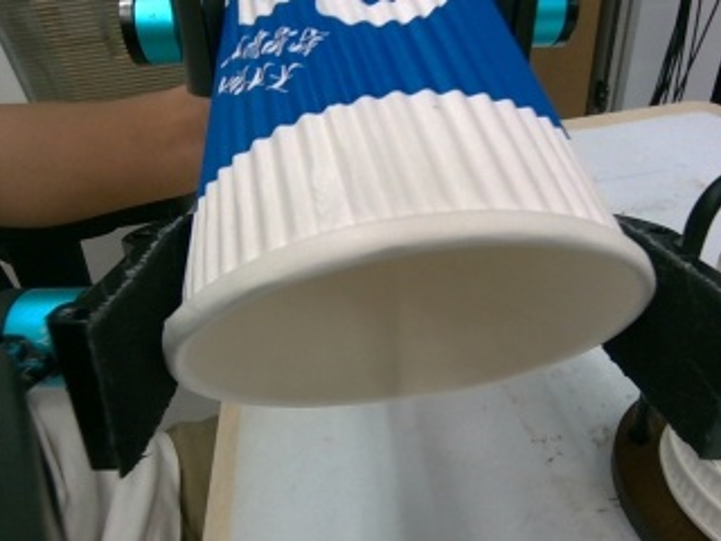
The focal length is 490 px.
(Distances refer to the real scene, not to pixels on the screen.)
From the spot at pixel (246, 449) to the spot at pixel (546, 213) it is 0.22 m.
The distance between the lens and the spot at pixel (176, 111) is 0.34 m.
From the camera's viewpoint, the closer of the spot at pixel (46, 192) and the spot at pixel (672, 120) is the spot at pixel (46, 192).
